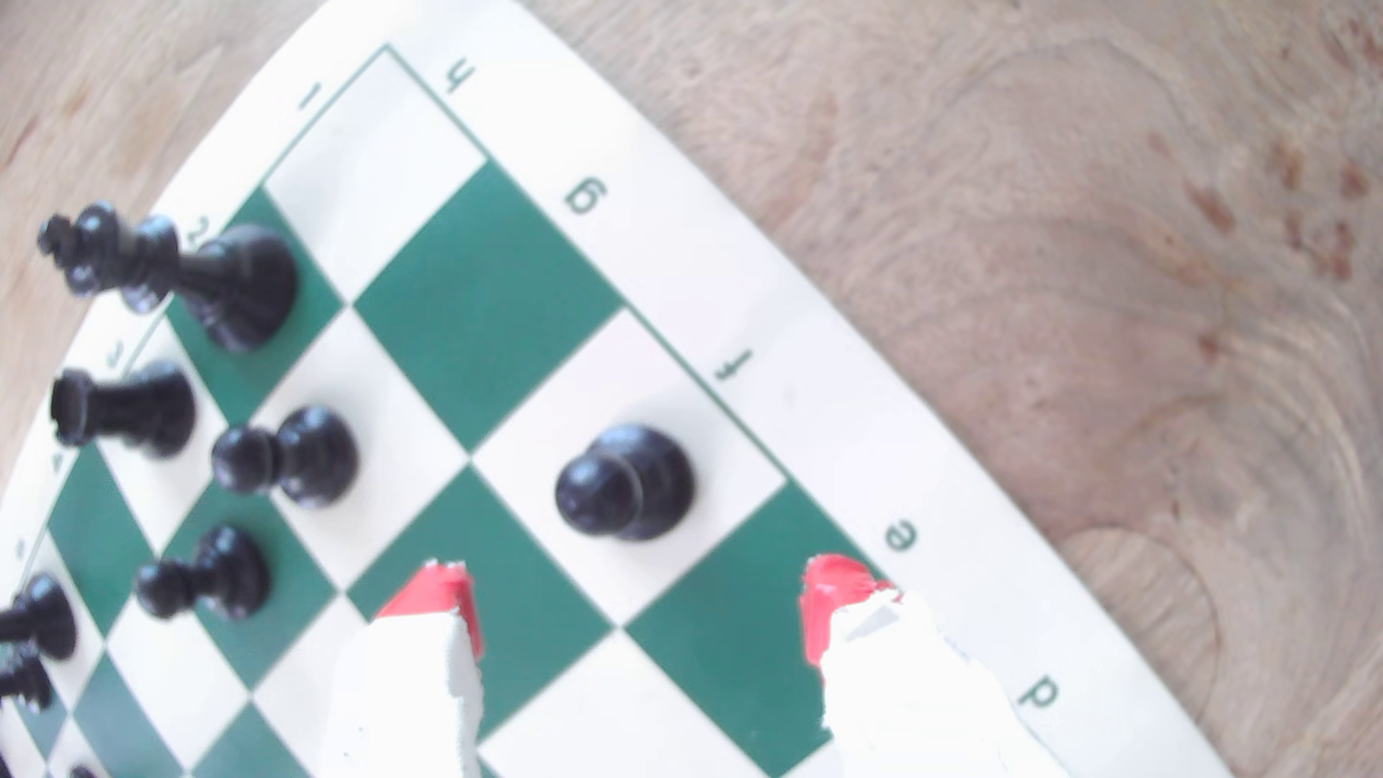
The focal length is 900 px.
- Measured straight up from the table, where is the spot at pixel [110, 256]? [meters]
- ~0.050 m
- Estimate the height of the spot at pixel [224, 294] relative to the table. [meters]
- ~0.015 m
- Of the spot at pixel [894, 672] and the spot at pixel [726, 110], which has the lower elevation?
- the spot at pixel [726, 110]
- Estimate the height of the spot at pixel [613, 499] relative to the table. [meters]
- ~0.024 m
